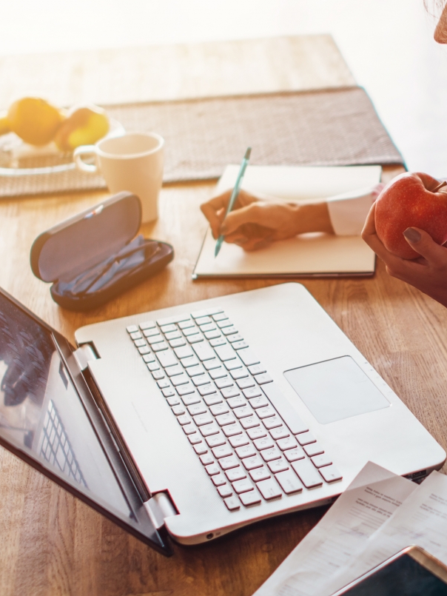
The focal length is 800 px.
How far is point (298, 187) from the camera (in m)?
1.118
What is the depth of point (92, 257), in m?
1.031
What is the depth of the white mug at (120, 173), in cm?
118.4
